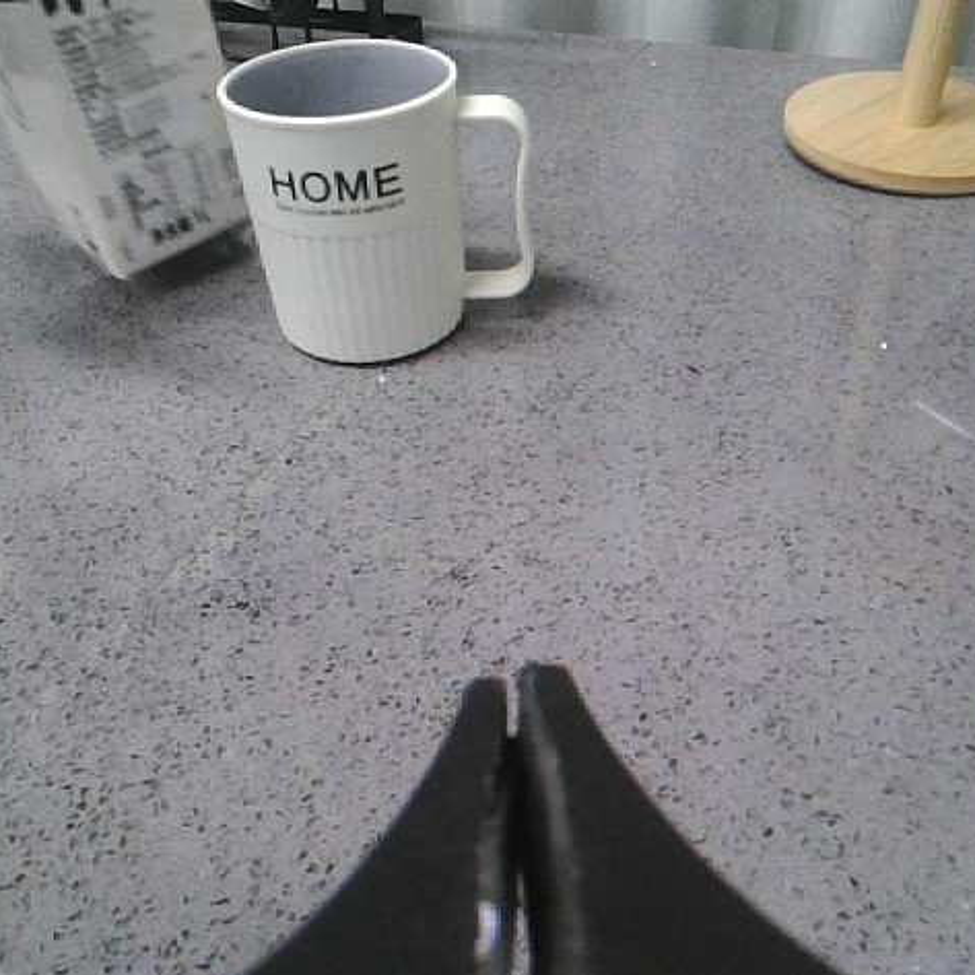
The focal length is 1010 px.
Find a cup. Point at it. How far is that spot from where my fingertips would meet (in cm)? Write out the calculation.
Where the fingertips would meet: pixel (521, 747), depth: about 11.7 cm
Cup: pixel (339, 124), depth: about 31.4 cm
Ahead = object depth - fingertip depth = 31.4 - 11.7 = 19.7 cm
Right of the fingertips: about -5.5 cm
Down from the fingertips: about -14.0 cm
Distance = sqrt(ahead^2 + right^2 + down^2) = sqrt(19.7^2 + (-5.5)^2 + (-14.0)^2) = 24.8 cm
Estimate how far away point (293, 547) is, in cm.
30.7
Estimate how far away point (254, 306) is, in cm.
42.2
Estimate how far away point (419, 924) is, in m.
0.069
